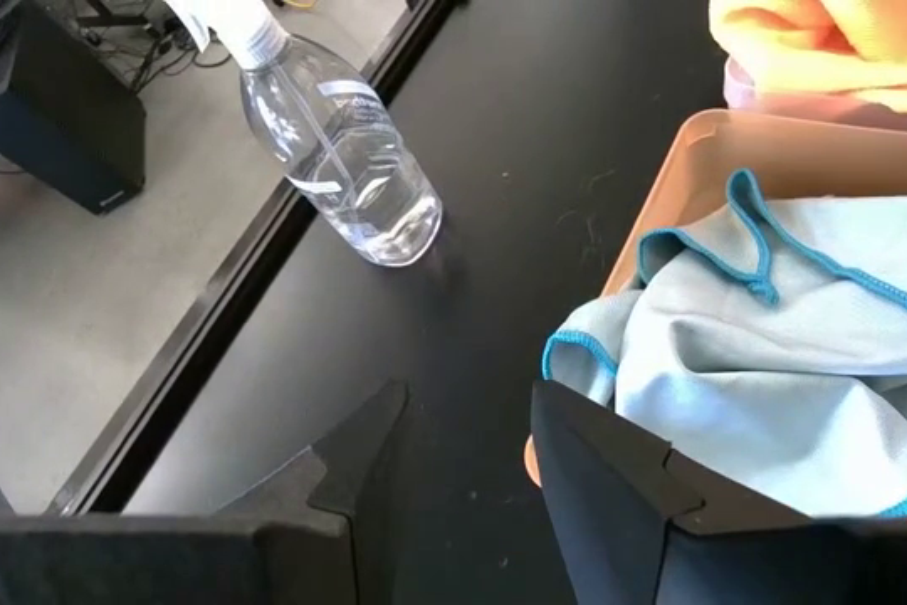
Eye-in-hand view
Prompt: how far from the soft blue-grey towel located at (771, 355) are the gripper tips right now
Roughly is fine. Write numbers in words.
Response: nineteen centimetres

